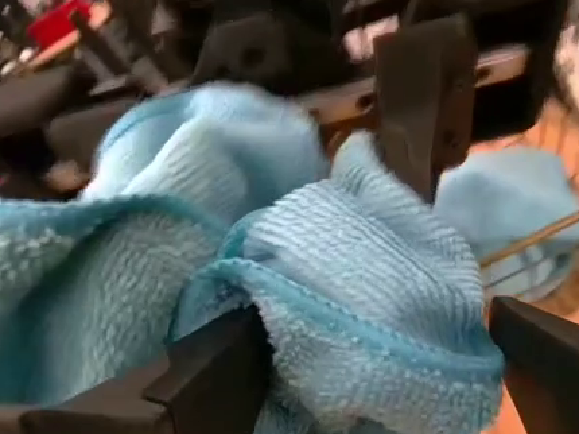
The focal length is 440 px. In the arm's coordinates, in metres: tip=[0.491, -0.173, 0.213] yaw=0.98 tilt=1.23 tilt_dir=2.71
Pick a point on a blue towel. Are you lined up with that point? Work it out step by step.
Blue towel: pixel (354, 310)
Spot straight below the gripper: (384, 323)
Error right in the picture ≈ 0.000 m
Error up in the picture ≈ -0.011 m, ignoring height (the point only appears above the landing spot because of the viewpoint)
Picture right, in the arm's axes = (cos(yaw), sin(yaw)) = (cos(0.98), sin(0.98)) = (0.557, 0.830)
Picture up, in the arm's axes = (-sin(yaw), cos(yaw)) = (-0.830, 0.557)
Move = error right · picture right + error up · picture up = 0.000 · (0.557, 0.830) + (-0.011) · (-0.830, 0.557) = (0.009, -0.006) m
Goal = tip + move = (0.491, -0.173) + (0.009, -0.006) = (0.500, -0.179) m
Distance to move = √(0.009² + (-0.006)²) = 0.011 m
Lined up (within 0.02 m)? 0.011 < 0.02, so yes
